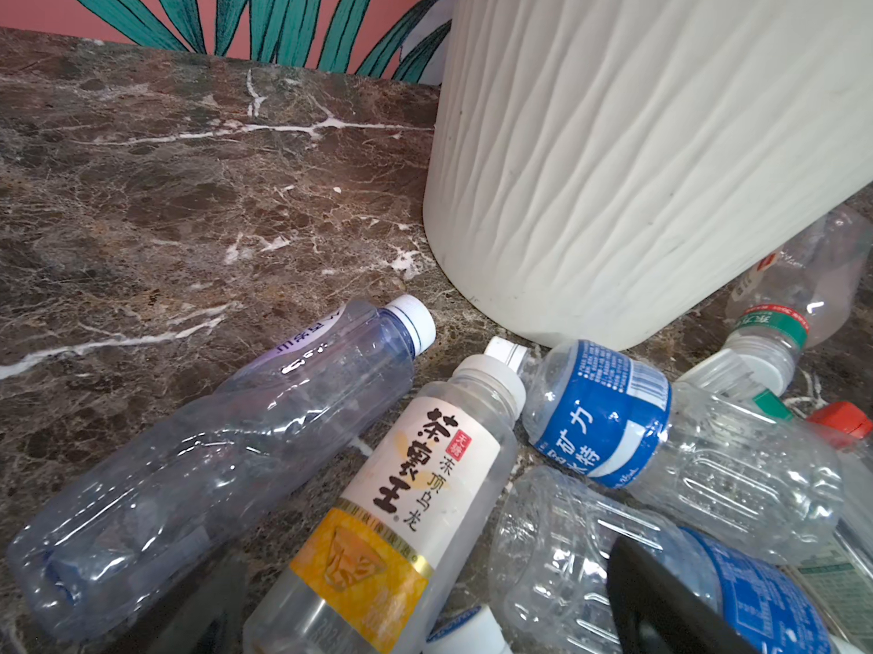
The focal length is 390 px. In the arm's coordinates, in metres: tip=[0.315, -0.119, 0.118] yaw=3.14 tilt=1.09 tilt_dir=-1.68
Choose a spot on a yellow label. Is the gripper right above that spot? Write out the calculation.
Yellow label: pixel (348, 563)
Spot straight below the gripper: (390, 581)
Gap right in the picture ≈ -0.015 m
Gap up in the picture ≈ 0.005 m
Picture right, in the arm's axes = (cos(yaw), sin(yaw)) = (cos(3.14), sin(3.14)) = (-1.000, 0.002)
Picture up, in the arm's axes = (-sin(yaw), cos(yaw)) = (-0.002, -1.000)
Move = gap right × picture right + gap up × picture up = -0.015 × (-1.000, 0.002) + 0.005 × (-0.002, -1.000) = (0.015, -0.005) m
Target = tip + move = (0.315, -0.119) + (0.015, -0.005) = (0.330, -0.124) m
Distance to move = √(0.015² + (-0.005)²) = 0.016 m
Lined up (within 0.02 m)? 0.016 < 0.02, so yes
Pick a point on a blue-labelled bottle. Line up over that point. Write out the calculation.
Blue-labelled bottle: pixel (185, 488)
Spot straight below the gripper: (390, 581)
Gap right in the picture ≈ -0.076 m
Gap up in the picture ≈ 0.028 m
Picture right, in the arm's axes = (cos(yaw), sin(yaw)) = (cos(3.14), sin(3.14)) = (-1.000, 0.002)
Picture up, in the arm's axes = (-sin(yaw), cos(yaw)) = (-0.002, -1.000)
Move = gap right × picture right + gap up × picture up = -0.076 × (-1.000, 0.002) + 0.028 × (-0.002, -1.000) = (0.076, -0.028) m
Target = tip + move = (0.315, -0.119) + (0.076, -0.028) = (0.391, -0.147) m
Distance to move = √(0.076² + (-0.028)²) = 0.081 m
Lined up to begin with (within 0.02 m)? 0.081 ≥ 0.02, so no
